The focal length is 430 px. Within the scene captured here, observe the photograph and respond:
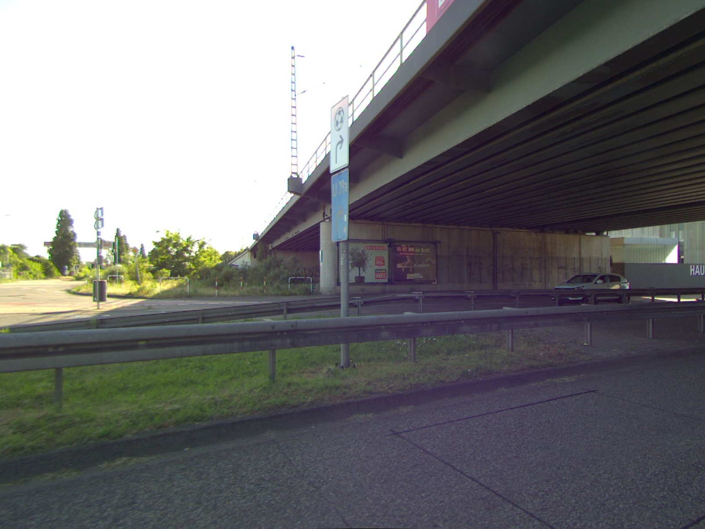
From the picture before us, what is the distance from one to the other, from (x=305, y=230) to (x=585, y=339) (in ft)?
119

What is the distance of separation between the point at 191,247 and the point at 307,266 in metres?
22.5

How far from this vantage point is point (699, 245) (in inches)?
2540

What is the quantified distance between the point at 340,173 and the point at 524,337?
16.5 feet

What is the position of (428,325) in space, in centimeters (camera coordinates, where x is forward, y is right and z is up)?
(572, 102, -78)

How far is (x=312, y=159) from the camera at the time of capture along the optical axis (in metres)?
5.87

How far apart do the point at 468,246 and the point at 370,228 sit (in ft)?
27.3

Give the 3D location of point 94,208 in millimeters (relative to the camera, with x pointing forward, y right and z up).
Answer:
(16026, -9297, 1927)

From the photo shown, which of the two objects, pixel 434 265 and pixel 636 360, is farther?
pixel 434 265

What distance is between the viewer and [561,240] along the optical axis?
3640 centimetres

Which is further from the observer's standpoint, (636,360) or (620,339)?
(620,339)

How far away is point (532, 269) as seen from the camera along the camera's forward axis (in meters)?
35.0

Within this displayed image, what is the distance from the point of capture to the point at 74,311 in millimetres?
14110

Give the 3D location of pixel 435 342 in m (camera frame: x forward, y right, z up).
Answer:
(7.62, 1.48, -1.32)

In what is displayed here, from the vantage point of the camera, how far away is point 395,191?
67.0 feet

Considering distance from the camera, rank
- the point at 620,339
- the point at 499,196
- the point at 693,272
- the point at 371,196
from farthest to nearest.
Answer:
1. the point at 693,272
2. the point at 371,196
3. the point at 499,196
4. the point at 620,339

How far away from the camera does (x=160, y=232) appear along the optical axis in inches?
2014

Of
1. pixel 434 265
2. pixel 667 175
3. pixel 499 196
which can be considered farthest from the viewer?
pixel 434 265

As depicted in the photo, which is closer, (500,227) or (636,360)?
(636,360)

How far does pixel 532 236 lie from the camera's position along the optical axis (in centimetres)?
3505

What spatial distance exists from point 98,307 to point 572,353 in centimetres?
1533

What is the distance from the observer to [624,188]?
64.9 feet

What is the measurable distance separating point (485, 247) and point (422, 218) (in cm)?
577
